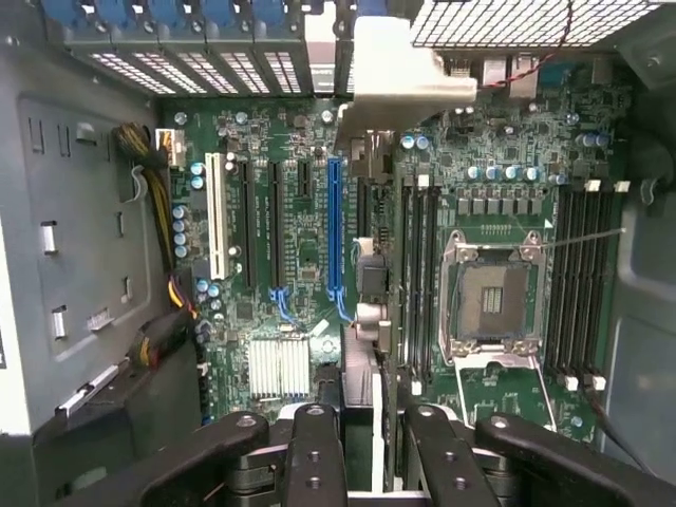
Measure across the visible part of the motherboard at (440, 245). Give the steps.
Real size: about 31.8 cm
Edges: (175, 231), (614, 255)
Size in pixels = sqrt((614 - 175)^2 + (255 - 231)^2) = 440 px
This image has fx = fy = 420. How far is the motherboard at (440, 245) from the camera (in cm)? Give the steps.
Depth = focal length * real size / size in pixels = 420 * 31.8 / 440 = 30.4 cm
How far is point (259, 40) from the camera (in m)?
0.177
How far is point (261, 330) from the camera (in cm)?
30.8
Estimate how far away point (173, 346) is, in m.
0.263
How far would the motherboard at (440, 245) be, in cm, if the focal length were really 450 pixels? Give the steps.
Depth = focal length * real size / size in pixels = 450 * 31.8 / 440 = 32.5 cm
